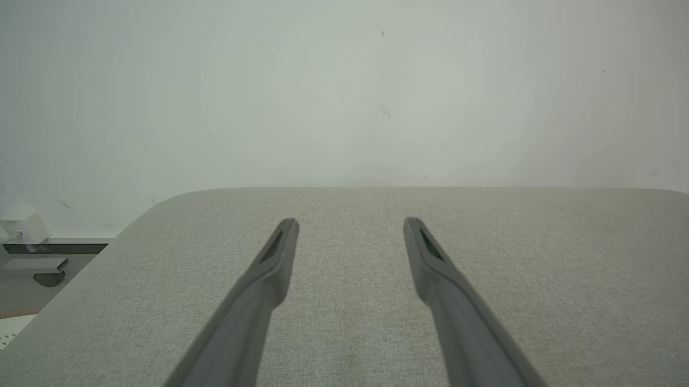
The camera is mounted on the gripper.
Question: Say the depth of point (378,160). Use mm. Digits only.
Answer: 707

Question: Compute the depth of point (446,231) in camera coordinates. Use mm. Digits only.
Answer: 323

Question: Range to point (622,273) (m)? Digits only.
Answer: 0.26

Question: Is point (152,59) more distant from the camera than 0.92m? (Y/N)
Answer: N.

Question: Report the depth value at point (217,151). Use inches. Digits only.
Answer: 27

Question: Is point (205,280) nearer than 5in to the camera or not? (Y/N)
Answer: N.

